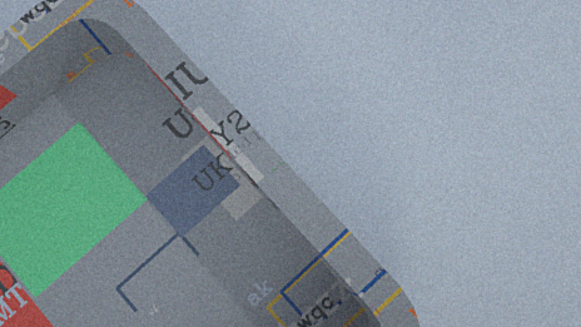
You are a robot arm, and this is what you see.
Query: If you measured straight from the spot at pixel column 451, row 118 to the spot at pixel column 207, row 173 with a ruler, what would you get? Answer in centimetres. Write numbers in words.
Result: Six centimetres.
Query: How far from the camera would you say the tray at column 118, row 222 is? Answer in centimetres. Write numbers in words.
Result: Sixteen centimetres.
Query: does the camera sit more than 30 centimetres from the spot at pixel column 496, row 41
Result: No.
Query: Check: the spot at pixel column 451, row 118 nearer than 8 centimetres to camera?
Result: No.
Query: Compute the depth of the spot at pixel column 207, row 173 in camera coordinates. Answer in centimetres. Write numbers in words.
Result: Sixteen centimetres.
